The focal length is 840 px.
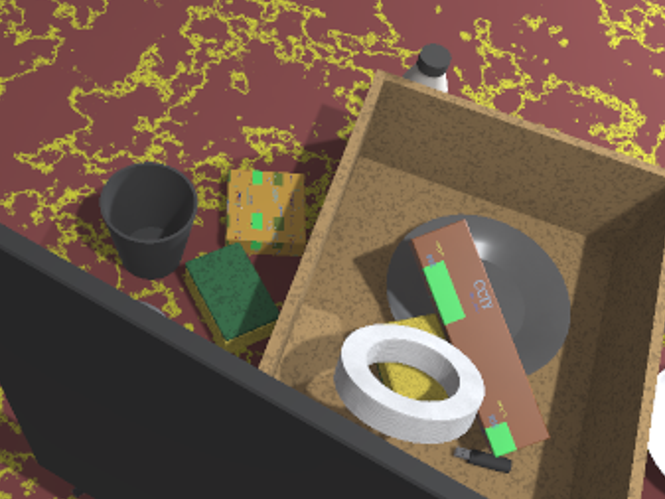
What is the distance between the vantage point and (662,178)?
31.49 inches

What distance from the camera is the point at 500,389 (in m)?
0.707

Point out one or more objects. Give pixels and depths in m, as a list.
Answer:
- cup (148, 215): 0.799 m

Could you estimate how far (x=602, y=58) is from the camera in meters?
1.041

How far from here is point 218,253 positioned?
2.529 feet

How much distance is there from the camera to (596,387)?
783 millimetres

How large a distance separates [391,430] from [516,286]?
28.3 centimetres

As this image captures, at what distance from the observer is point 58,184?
0.823m

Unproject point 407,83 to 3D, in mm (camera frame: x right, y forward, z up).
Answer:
(68, 804, 153)

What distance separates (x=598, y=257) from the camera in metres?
0.885

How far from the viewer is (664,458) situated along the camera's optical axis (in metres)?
0.774

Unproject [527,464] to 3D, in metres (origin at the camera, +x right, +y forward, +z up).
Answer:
(0.173, 0.753, -0.193)
